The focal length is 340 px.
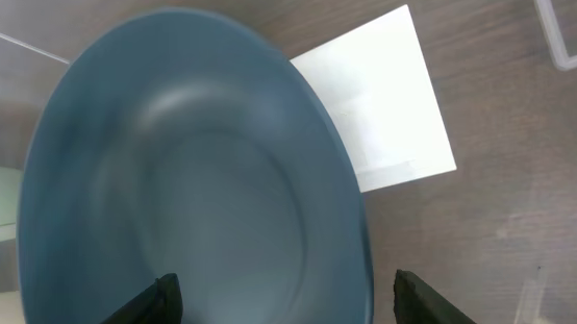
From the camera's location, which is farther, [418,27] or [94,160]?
[94,160]

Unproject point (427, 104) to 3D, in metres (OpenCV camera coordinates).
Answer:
(0.058, -0.024, 0.142)

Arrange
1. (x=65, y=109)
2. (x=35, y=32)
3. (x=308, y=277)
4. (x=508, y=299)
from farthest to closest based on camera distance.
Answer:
(x=35, y=32)
(x=65, y=109)
(x=308, y=277)
(x=508, y=299)

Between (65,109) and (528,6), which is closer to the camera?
(528,6)

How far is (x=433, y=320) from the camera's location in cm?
6.7

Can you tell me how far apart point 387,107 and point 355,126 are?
0.053 feet

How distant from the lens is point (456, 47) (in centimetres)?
13.9

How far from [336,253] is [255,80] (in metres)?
0.09

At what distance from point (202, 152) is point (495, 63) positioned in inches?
5.75

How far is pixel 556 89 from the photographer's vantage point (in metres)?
0.12

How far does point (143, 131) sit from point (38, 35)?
18.6cm

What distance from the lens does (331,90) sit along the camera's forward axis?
0.16m

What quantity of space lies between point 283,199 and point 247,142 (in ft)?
0.12

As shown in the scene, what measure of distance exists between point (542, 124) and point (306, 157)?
0.09 m

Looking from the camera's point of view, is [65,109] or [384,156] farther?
[65,109]

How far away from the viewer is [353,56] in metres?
0.16

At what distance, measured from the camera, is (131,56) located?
0.585 feet

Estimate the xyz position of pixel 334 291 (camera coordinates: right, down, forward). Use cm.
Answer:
(2.0, 5.7, 14.7)

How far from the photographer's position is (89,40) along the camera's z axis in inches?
10.09

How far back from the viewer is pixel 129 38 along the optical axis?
17.1 cm

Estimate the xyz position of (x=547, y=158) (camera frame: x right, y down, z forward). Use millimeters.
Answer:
(93, -1, 123)

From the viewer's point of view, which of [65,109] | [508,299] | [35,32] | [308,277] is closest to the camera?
[508,299]

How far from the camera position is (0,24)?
1.077 feet
